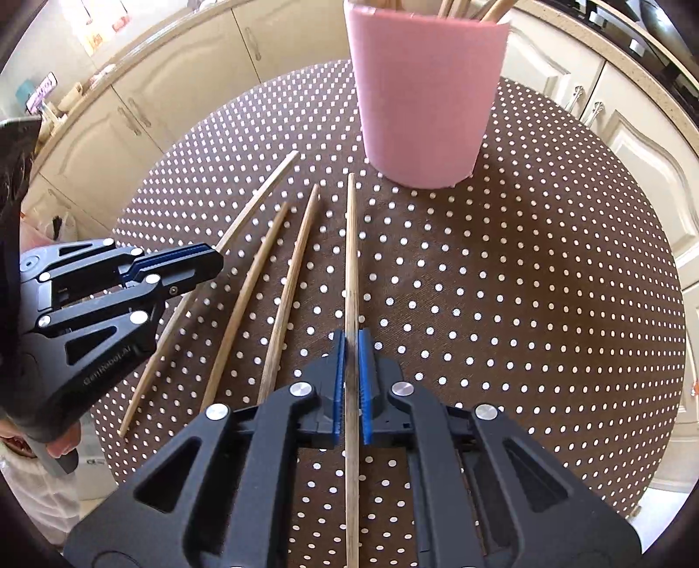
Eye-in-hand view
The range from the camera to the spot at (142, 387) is 0.128 metres.
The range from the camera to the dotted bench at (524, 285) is 0.133 metres.
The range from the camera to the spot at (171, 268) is 0.112 metres.
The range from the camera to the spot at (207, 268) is 0.129 metres.
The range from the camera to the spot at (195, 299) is 0.152 metres.
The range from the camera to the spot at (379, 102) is 0.116 metres.
